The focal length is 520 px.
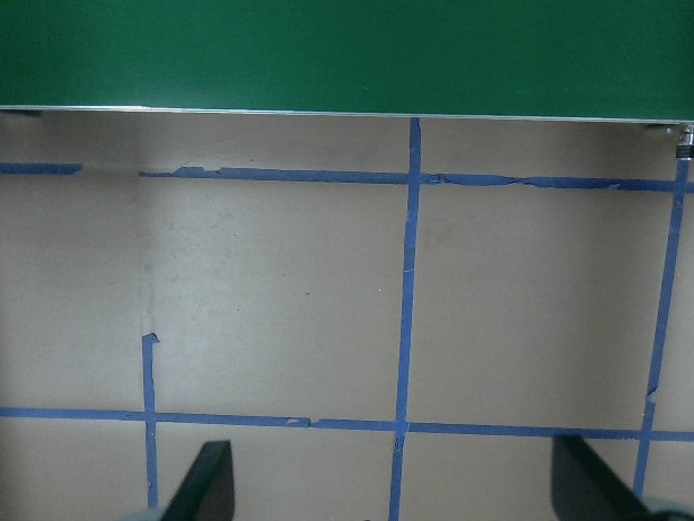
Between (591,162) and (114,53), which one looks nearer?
(114,53)

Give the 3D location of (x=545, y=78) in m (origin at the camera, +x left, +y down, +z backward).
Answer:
(-0.149, -0.137, -0.389)

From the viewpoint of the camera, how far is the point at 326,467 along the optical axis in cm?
52.3

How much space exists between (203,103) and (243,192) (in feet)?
0.334

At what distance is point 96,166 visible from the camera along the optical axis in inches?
18.91

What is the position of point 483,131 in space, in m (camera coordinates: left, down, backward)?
(-0.122, -0.116, -0.465)

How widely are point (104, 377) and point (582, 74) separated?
0.502 m

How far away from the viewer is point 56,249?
49.4cm

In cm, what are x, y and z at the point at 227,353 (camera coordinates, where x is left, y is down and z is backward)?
(11.6, 9.0, -50.6)

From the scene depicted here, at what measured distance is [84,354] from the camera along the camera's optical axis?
51.1 cm

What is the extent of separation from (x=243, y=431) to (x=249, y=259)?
0.568 feet

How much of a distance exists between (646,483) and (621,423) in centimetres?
7.1

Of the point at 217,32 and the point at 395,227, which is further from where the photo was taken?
the point at 395,227

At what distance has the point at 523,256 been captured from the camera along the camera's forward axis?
18.99 inches

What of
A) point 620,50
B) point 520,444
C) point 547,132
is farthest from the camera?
point 520,444

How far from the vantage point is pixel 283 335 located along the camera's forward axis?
502 millimetres

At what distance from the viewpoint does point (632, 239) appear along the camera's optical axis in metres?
0.477

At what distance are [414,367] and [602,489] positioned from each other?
0.391 meters

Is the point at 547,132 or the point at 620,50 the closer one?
the point at 620,50

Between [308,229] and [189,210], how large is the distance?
0.112 m

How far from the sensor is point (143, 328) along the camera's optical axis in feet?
1.656

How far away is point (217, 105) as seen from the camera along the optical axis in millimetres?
396

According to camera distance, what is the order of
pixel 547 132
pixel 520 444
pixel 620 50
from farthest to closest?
1. pixel 520 444
2. pixel 547 132
3. pixel 620 50
